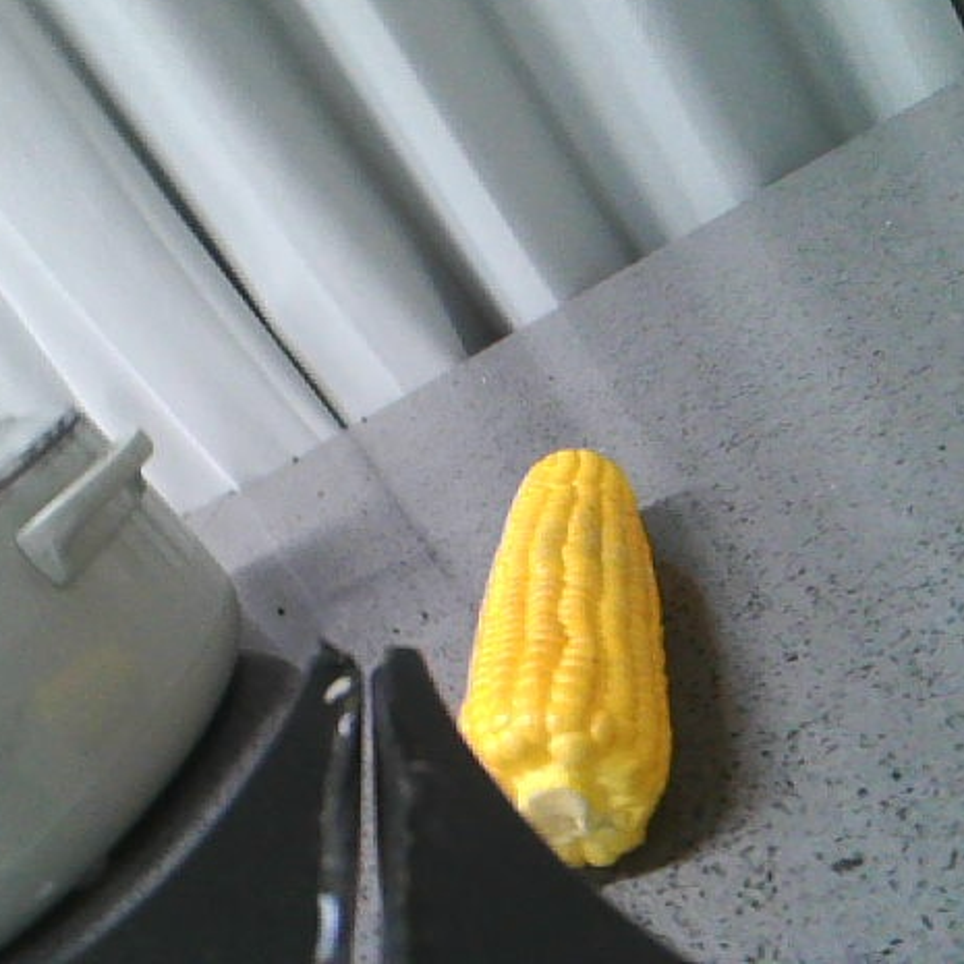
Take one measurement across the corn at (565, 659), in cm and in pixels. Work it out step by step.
Physical size ≈ 4.8 cm
Edge pixels: (471, 668), (663, 650)
Size in pixels = sqrt((663 - 471)^2 + (668 - 650)^2) = 193 px
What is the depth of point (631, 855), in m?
0.235
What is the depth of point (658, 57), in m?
0.609
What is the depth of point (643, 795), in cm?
22.2
